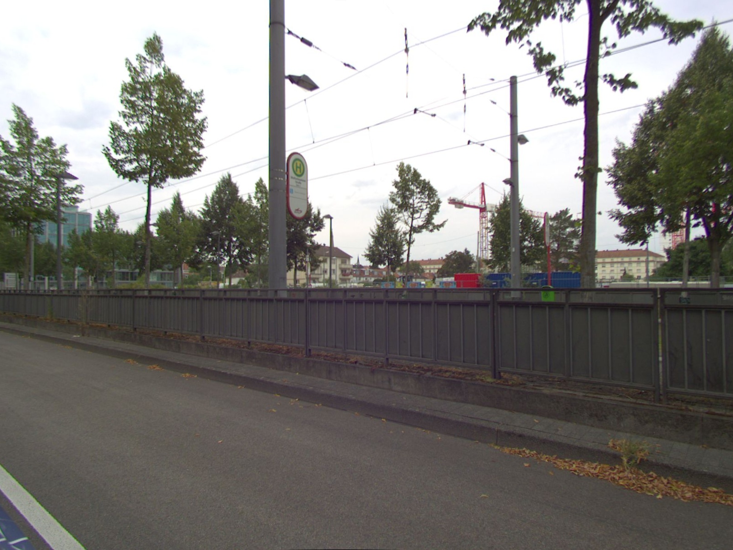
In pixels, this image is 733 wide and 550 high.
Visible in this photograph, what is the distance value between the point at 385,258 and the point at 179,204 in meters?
31.0

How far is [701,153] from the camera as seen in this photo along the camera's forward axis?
12782 mm

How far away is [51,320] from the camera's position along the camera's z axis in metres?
13.4

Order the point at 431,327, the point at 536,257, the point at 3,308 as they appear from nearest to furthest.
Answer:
1. the point at 431,327
2. the point at 3,308
3. the point at 536,257

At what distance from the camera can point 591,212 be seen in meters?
4.77

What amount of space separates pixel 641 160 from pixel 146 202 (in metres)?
23.4

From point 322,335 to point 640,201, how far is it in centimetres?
2182

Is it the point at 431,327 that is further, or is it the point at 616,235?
the point at 616,235

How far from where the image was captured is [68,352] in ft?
32.7

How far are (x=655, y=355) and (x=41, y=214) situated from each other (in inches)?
781

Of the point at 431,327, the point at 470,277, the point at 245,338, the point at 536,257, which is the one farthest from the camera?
the point at 470,277

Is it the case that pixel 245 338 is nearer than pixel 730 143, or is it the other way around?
pixel 245 338

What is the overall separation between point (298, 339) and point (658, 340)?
444 cm

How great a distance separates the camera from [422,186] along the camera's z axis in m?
19.7

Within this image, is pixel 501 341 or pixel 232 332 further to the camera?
pixel 232 332

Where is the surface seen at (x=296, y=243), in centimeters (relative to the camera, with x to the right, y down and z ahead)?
(-618, -269, 3993)

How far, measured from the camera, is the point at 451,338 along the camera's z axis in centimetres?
518

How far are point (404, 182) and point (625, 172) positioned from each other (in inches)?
484

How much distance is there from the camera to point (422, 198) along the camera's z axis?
64.6 feet

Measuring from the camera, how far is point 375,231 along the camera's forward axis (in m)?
35.9

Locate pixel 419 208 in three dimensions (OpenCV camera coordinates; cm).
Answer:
(229, -280, 1997)

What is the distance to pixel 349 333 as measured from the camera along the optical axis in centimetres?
612

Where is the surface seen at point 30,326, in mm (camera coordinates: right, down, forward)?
(-11025, 1631, 14480)
